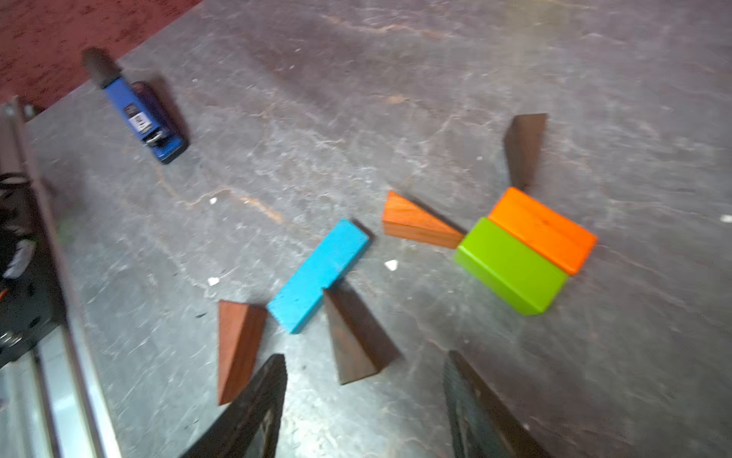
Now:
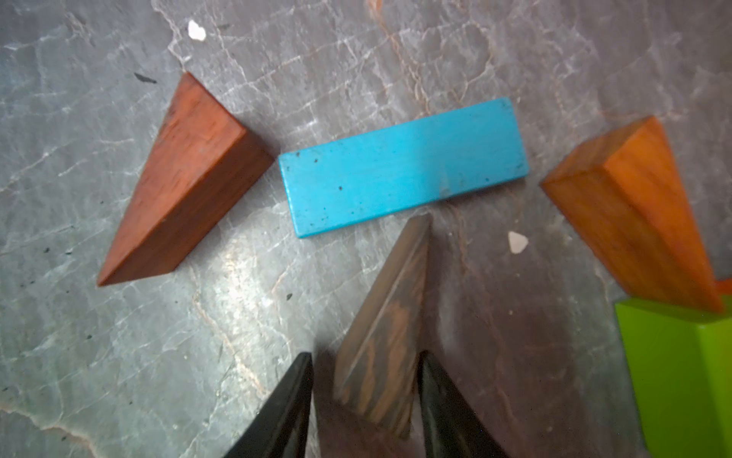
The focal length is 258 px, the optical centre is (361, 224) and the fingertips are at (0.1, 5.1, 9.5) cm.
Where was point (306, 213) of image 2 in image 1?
[288, 320]
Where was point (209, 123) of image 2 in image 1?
[234, 312]
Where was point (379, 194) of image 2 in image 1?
[314, 290]
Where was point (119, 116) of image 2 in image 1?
[195, 339]
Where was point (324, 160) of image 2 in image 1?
[285, 294]
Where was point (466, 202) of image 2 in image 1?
[358, 264]
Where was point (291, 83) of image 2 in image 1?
[260, 272]
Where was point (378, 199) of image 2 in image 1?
[314, 292]
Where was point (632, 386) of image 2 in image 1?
[490, 289]
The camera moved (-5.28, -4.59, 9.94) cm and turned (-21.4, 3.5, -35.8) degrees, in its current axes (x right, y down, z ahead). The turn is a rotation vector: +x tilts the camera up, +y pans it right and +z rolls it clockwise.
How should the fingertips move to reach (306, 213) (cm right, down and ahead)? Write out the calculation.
Same point in image 1: (288, 320)
Lens distortion: small, but non-square pixels can throw off triangulation
Depth by eye ≈ 9.1 cm
Right of the camera = (x - centre x) · depth / focal length = (306 - 361) · 9.1 / 258 = -1.9 cm
Down from the camera = (y - centre y) · depth / focal length = (213 - 224) · 9.1 / 258 = -0.4 cm
Offset = (right, down, depth) - fingertips = (-1.9, -0.4, 9.1) - (0.1, 5.1, 9.5) = (-2.0, -5.5, -0.4) cm
Between the fingers? no
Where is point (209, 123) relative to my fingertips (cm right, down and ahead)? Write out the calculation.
Same point in image 1: (234, 312)
Lens distortion: small
Corrected for the turn = (234, 312) rotated by (21.4, -3.5, 35.8) degrees = (215, 122)
Parallax in x = 215 - 209 = 6 px, too small to triangulate
Depth by eye ≈ 7.7 cm
Right of the camera ≈ -4.5 cm
Down from the camera ≈ -2.8 cm
Offset = (right, down, depth) - fingertips = (-4.5, -2.8, 7.7) - (0.1, 5.1, 9.5) = (-4.6, -7.9, -1.8) cm
Between the fingers? no
